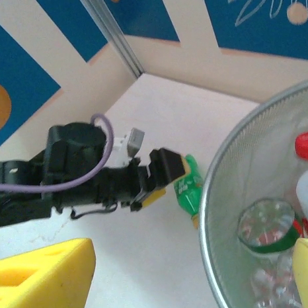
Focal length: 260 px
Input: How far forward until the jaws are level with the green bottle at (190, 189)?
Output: The forward distance from the fingertips along the approach axis to the green bottle at (190, 189) is 13.3in.
